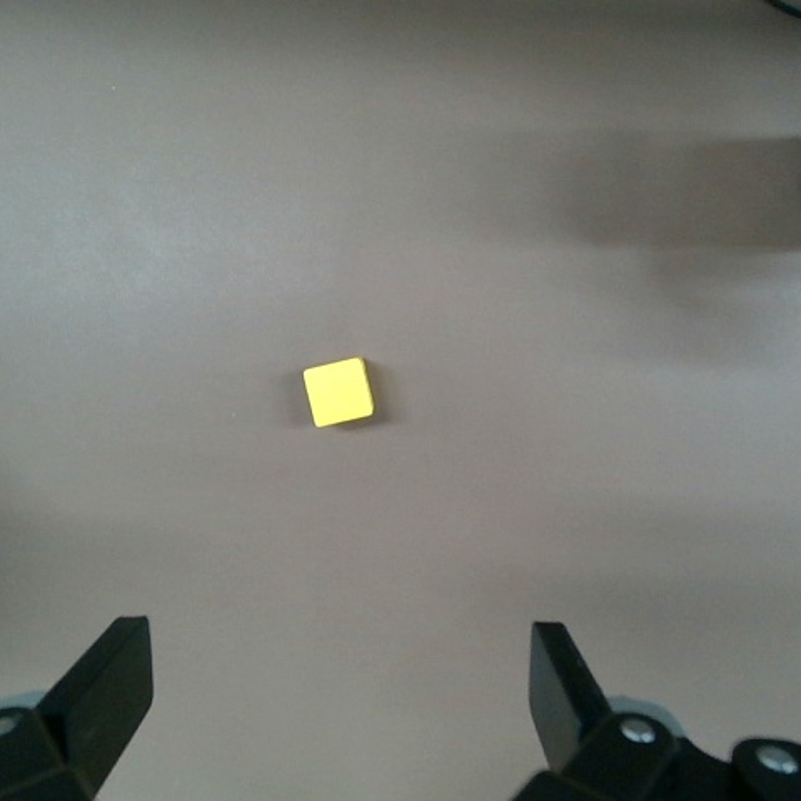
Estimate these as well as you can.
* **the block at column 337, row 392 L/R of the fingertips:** left
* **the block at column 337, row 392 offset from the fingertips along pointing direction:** 15.0 in
